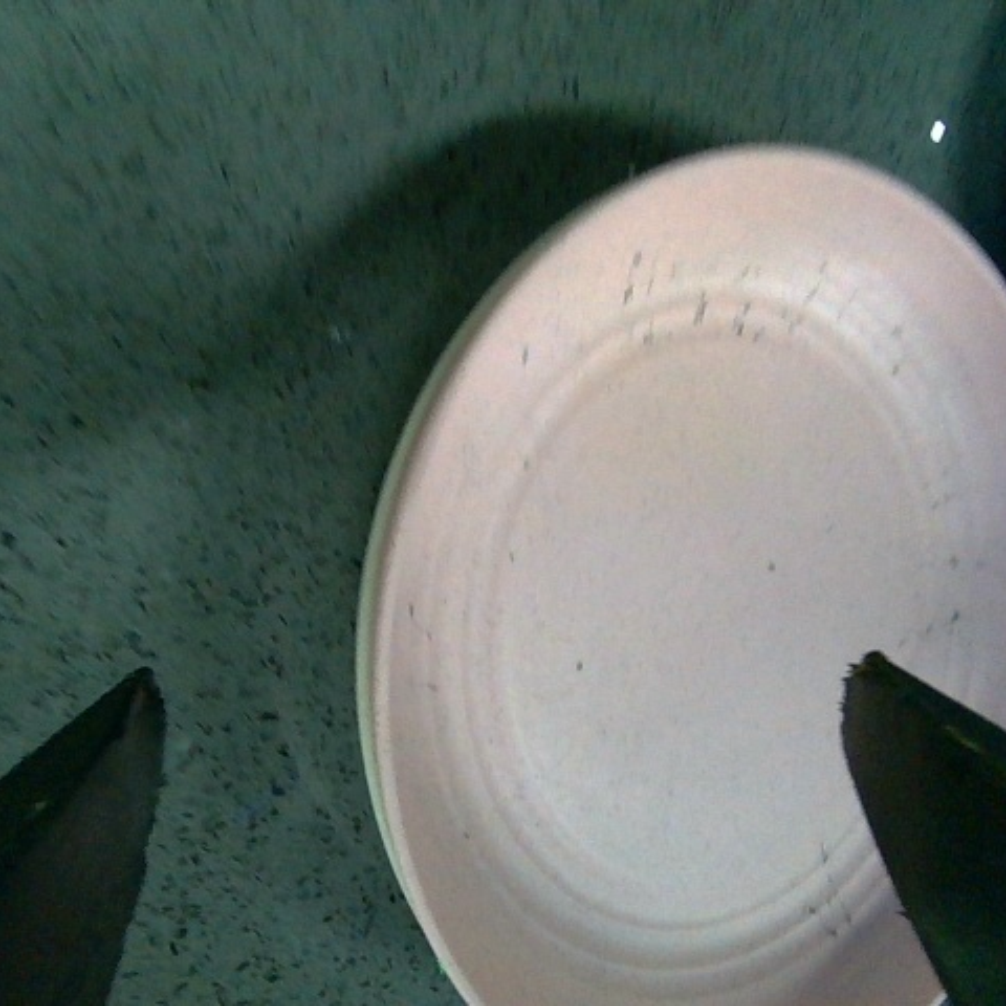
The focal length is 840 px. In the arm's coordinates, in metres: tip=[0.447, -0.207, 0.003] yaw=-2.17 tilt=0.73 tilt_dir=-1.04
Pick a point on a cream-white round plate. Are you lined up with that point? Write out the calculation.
Cream-white round plate: pixel (376, 629)
Going straight down, the gripper lands at: (354, 663)
Gap right in the picture ≈ 0.004 m
Gap up in the picture ≈ 0.006 m
Picture right, in the arm's axes = (cos(yaw), sin(yaw)) = (cos(-2.17), sin(-2.17)) = (-0.564, -0.826)
Picture up, in the arm's axes = (-sin(yaw), cos(yaw)) = (0.826, -0.564)
Move = gap right × picture right + gap up × picture up = 0.004 × (-0.564, -0.826) + 0.006 × (0.826, -0.564) = (0.003, -0.007) m
New position = tip + move = (0.447, -0.207) + (0.003, -0.007) = (0.450, -0.214) m
Length of the move = √(0.003² + (-0.007)²) = 0.008 m
Lined up (within 0.02 m)? 0.008 < 0.02, so yes
